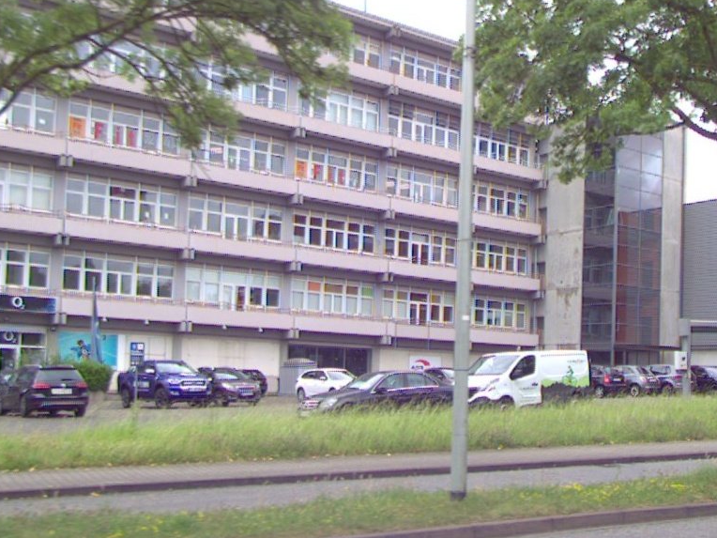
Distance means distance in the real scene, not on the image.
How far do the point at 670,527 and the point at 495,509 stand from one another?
176 cm

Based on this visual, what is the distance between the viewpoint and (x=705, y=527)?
8882 millimetres

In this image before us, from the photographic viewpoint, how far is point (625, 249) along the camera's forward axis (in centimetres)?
7399

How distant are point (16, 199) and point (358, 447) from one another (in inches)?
1608

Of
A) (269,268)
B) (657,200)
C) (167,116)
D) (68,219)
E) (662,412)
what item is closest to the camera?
(167,116)

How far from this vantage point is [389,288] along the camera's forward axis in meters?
67.3

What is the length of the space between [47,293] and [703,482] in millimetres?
46092

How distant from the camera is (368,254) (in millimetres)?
64680

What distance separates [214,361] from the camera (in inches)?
2315

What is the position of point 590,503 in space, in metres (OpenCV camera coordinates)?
(2.55, 2.47, 9.88)

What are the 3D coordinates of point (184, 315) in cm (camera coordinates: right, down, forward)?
(-1055, 274, 5657)

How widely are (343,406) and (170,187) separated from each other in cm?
4114

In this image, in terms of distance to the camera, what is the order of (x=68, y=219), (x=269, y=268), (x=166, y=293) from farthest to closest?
(x=269, y=268)
(x=166, y=293)
(x=68, y=219)

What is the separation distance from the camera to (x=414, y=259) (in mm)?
67042

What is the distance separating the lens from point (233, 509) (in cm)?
936

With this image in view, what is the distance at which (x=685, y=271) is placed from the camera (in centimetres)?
7218

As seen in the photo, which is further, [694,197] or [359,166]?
[694,197]

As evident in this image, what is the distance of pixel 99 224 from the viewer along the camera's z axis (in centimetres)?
5417

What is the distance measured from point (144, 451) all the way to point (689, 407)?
1444 cm

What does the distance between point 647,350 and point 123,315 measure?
42.7 m

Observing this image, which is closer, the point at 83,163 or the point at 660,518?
the point at 660,518

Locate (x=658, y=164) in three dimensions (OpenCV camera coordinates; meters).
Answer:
(23.49, -7.84, 72.25)

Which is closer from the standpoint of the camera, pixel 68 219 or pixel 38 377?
pixel 38 377
